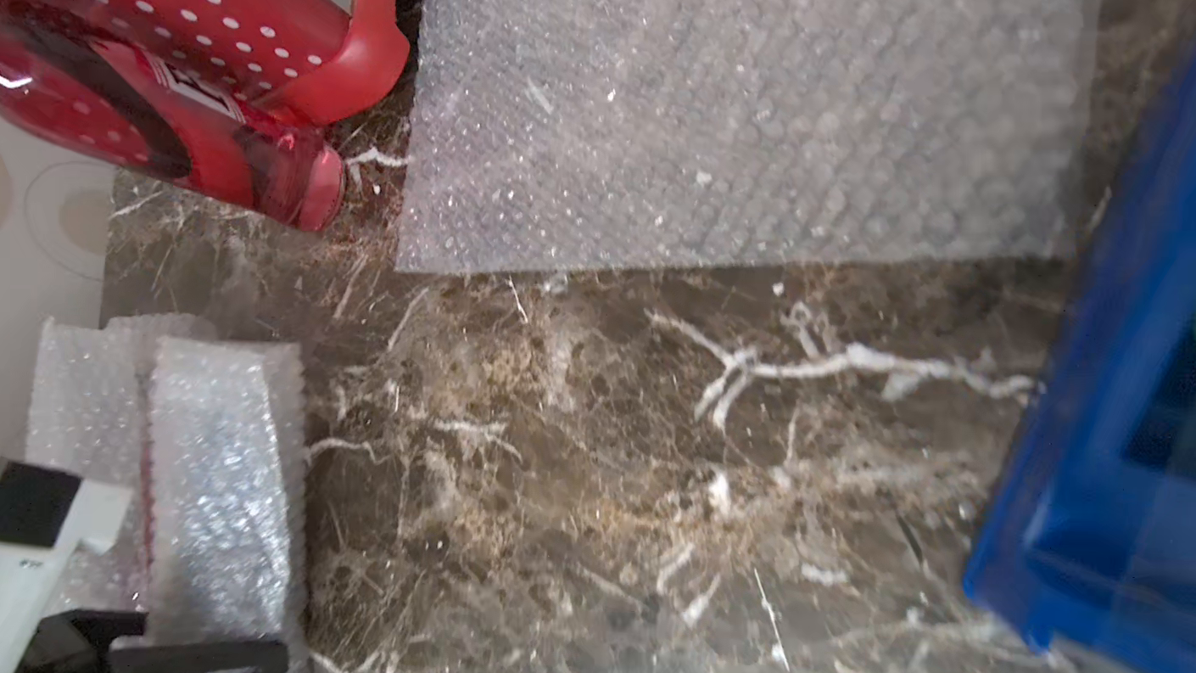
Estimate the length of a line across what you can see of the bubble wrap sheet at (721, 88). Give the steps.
True size ≈ 30.6 cm
Opposite edges: (416, 88), (1085, 88)
Apparent size = 1085 - 416 = 669 px
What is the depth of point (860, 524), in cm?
20.1
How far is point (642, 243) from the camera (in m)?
0.249
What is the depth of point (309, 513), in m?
0.346
